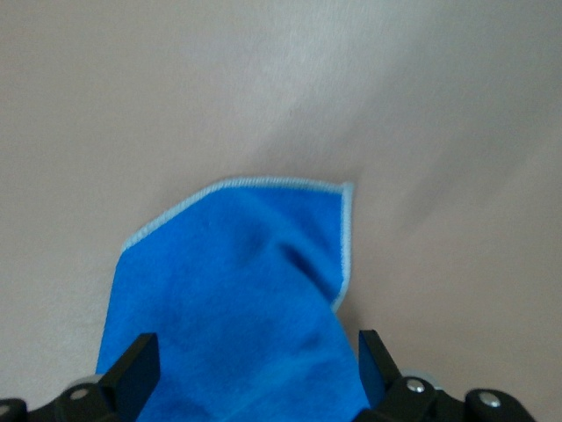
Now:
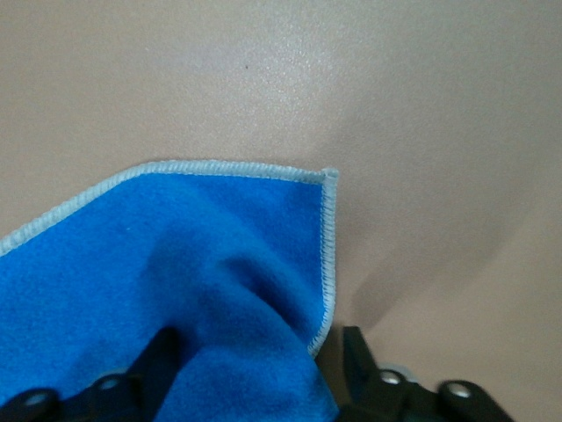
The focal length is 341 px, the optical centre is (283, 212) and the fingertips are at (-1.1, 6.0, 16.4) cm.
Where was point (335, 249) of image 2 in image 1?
[350, 238]
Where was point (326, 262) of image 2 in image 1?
[343, 247]
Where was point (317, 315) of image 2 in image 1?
[337, 282]
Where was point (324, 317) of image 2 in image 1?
[342, 285]
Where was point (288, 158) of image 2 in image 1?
[319, 174]
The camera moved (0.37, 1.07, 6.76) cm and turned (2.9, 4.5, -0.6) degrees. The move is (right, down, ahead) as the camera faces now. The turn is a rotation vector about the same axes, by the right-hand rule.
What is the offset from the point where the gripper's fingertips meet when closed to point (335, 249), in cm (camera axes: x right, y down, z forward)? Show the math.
In image 1: (350, 238)
Lens distortion: small, but the parallax is too slight for a reliable depth
Depth by eye ≈ 15.4 cm
Right of the camera = (x − centre x) × depth / focal length = (335 − 283) × 15.4 / 341 = 2.3 cm
Down from the camera = (y − centre y) × depth / focal length = (249 − 212) × 15.4 / 341 = 1.7 cm
From the fingertips = (right, down, depth) − fingertips = (2.3, 1.7, 15.4) − (-1.1, 6.0, 16.4) = (3.4, -4.3, -1.0) cm
Would the fingertips close on that exact spot? no
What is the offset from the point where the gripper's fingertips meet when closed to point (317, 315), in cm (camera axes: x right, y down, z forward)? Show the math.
In image 1: (337, 282)
Lens distortion: small
Without the rotation = (337, 282) rotated by (-2.9, -4.5, 0.6) degrees = (309, 300)
Shift in y = 300 − 315 = -15 px
Pixels from centre = 300 − 212 = 88 px
Depth = (focal length × move down − pixels from centre × move ahead) / shift = (341 × 1.07 − 88 × 6.76) / (-15) = (364.87 − 594.88) / (-15) = -230.01 / (-15) = 15.3 cm
Right of the camera = (x − centre x) × depth / focal length = (317 − 283) × 15.3 / 341 = 1.5 cm
Down from the camera = (y − centre y) × depth / focal length = (315 − 212) × 15.3 / 341 = 4.6 cm
From the fingertips = (right, down, depth) − fingertips = (1.5, 4.6, 15.3) − (-1.1, 6.0, 16.4) = (2.6, -1.4, -1.1) cm
Would the fingertips close on that exact spot? maybe
